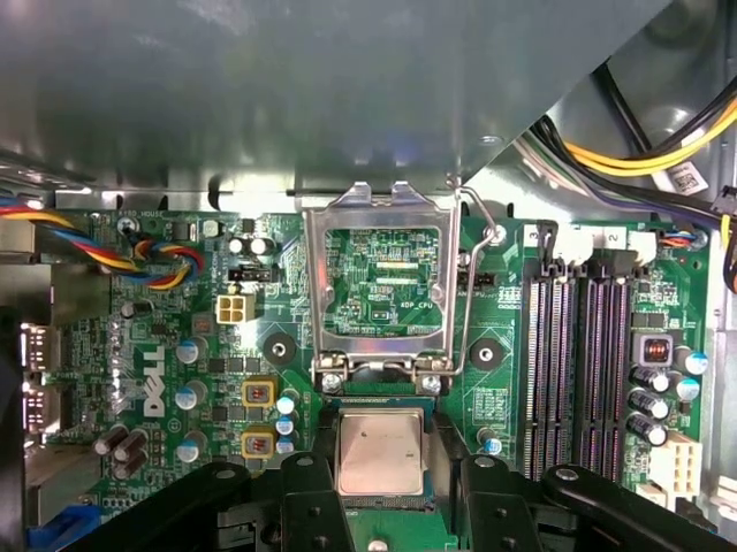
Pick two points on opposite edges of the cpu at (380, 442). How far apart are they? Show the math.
True size ~ 3.2 cm
Edge pixels: (380, 408), (380, 496)
Apparent size = 496 - 408 = 88 px
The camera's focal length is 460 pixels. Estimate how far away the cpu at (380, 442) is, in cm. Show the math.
Depth = focal length * true size / apparent size = 460 * 3.2 / 88 = 16.7 cm
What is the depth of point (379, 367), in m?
0.162
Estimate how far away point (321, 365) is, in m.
0.163
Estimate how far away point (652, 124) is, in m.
0.172
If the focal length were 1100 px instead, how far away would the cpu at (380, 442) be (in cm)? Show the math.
Depth = focal length * true size / apparent size = 1100 * 3.2 / 88 = 40.0 cm
